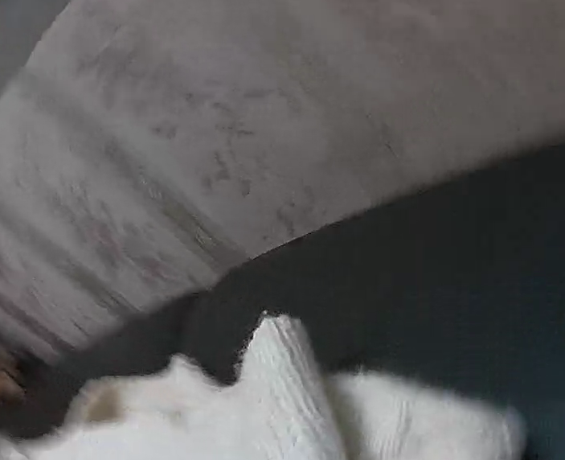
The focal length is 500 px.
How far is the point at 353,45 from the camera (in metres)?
0.291

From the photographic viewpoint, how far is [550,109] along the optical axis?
27.4 cm

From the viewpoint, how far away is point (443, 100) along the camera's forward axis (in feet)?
0.969

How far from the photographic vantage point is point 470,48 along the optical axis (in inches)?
10.63
